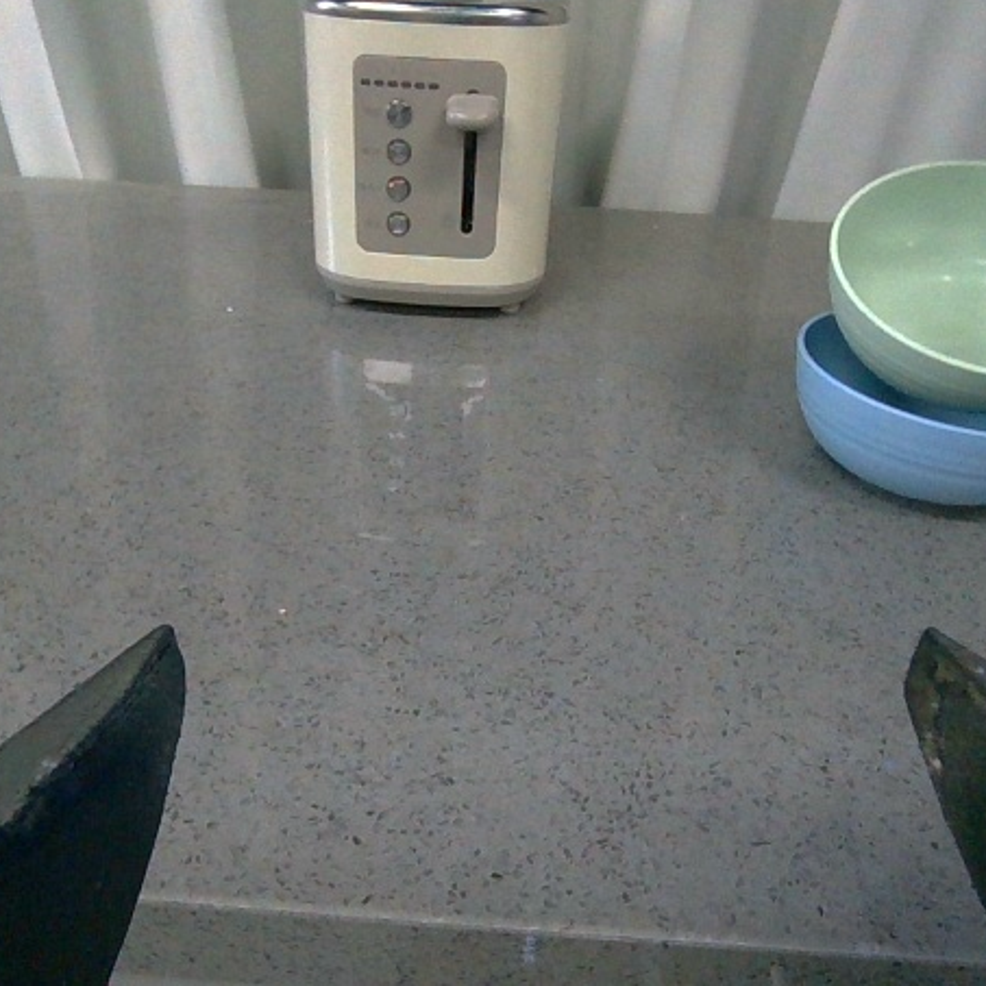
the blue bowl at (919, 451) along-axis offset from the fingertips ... 9.1 in
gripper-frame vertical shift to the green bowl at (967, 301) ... 2.6 in down
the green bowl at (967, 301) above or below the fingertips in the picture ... above
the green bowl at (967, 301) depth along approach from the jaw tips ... 12.9 in
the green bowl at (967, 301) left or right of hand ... right
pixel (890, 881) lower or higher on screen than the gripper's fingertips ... lower
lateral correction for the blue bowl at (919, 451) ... right
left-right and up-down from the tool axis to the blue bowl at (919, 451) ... 7.1 in right; 3.8 in down
